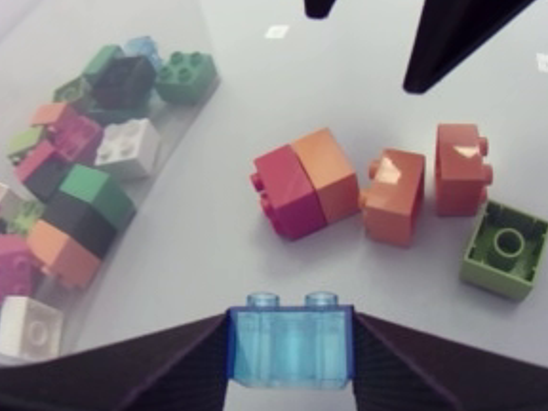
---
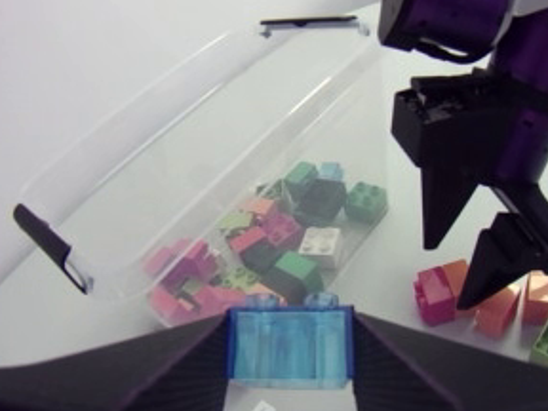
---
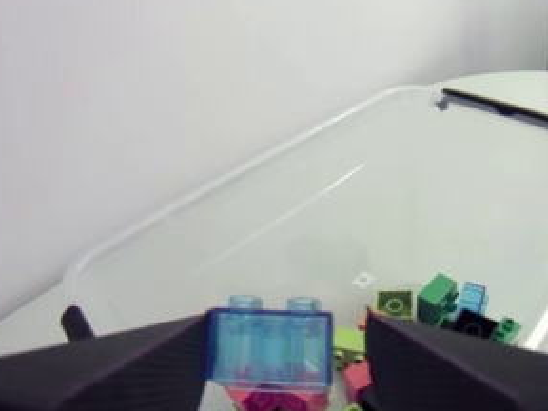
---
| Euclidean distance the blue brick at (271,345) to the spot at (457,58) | 93.9 cm. |
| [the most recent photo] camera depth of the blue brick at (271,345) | 10.2 cm. |
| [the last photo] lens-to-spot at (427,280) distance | 37.1 cm. |
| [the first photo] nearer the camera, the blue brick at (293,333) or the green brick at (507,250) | The blue brick. |
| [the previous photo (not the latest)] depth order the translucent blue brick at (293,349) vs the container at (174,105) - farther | The container. |
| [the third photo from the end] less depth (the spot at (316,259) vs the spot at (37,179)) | The spot at (37,179). |
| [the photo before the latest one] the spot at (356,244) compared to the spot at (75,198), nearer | The spot at (75,198). |
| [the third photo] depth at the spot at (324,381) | 9.8 cm. |
